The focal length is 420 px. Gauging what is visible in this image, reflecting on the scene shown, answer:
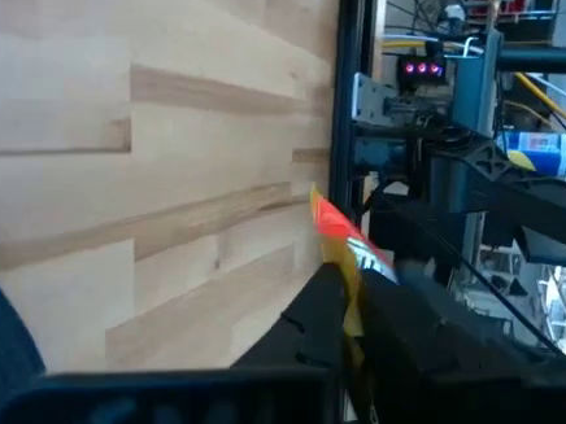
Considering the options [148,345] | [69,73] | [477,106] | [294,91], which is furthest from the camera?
[477,106]

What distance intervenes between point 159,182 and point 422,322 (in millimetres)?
190

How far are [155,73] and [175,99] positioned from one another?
20 mm

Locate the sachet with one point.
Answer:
(338,227)

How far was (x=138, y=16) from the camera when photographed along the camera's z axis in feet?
0.682

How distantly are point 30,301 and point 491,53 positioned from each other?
30.64 inches

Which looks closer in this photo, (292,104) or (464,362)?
(464,362)

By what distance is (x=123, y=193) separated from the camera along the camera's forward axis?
0.703 ft

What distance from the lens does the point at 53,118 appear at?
0.582 feet

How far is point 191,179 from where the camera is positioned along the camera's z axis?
26.0cm

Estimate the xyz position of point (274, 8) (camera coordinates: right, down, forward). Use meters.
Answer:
(-0.006, -0.156, 0.321)

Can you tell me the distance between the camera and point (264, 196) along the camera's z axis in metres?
0.342

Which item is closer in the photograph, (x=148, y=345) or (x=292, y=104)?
(x=148, y=345)

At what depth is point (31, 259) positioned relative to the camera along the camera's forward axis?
177 mm

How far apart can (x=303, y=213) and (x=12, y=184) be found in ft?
0.917

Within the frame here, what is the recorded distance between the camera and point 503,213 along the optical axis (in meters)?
0.374

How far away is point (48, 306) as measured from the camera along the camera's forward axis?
186 millimetres

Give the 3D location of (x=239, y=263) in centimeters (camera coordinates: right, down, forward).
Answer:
(-3.2, 3.9, 32.1)
